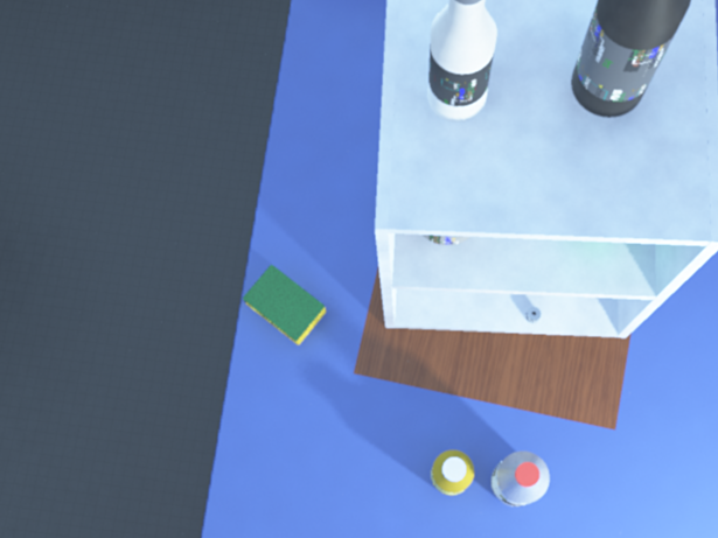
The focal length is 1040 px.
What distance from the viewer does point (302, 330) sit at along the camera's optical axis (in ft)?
4.845

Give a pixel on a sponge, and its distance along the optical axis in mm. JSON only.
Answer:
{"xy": [285, 305], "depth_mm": 1488}

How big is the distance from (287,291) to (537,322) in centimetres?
36.1

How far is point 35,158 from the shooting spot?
237.7cm

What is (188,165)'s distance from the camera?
235.6 centimetres

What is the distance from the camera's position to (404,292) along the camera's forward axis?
4.945 ft

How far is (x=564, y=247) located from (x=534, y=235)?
252 mm

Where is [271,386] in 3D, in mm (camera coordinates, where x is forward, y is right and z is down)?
(1494, -125, 169)

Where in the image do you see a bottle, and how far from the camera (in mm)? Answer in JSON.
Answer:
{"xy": [461, 48], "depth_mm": 916}

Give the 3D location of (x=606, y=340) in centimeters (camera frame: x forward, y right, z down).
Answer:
(148.8, 35.6, 10.3)

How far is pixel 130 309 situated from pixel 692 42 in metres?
1.505

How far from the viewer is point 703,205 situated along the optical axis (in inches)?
40.47

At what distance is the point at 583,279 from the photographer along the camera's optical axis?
4.124 feet

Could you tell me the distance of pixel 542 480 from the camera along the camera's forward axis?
1312mm

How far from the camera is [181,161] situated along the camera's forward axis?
2358 millimetres

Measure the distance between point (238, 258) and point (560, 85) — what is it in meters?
1.324
